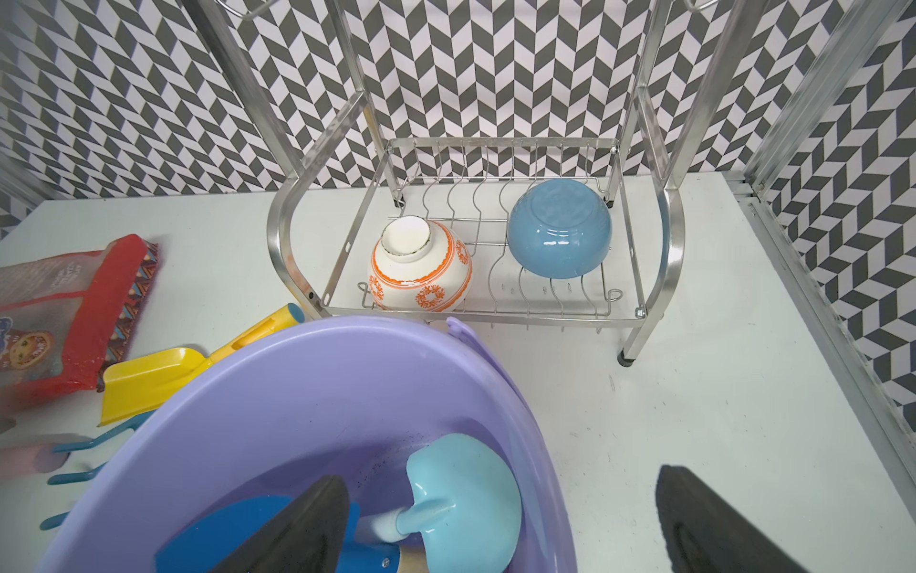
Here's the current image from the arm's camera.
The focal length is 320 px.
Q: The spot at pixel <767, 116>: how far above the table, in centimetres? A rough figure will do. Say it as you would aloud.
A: Seven centimetres.
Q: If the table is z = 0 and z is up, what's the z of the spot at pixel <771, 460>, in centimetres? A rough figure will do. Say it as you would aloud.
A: Zero centimetres.
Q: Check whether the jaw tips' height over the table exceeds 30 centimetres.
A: Nope.
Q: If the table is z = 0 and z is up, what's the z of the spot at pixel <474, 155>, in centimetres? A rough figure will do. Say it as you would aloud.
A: Four centimetres.
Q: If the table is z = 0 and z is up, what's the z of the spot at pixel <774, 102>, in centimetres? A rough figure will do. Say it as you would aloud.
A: Nine centimetres.
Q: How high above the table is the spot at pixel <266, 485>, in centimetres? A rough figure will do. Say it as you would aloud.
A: Eleven centimetres.
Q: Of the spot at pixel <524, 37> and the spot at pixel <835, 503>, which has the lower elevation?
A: The spot at pixel <835, 503>.
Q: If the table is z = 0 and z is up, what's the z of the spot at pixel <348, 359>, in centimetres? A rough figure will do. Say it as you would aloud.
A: Sixteen centimetres.
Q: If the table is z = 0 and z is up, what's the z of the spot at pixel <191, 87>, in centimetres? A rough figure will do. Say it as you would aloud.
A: Fifteen centimetres.
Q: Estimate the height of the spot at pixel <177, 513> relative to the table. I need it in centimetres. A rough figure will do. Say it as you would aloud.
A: Fifteen centimetres.
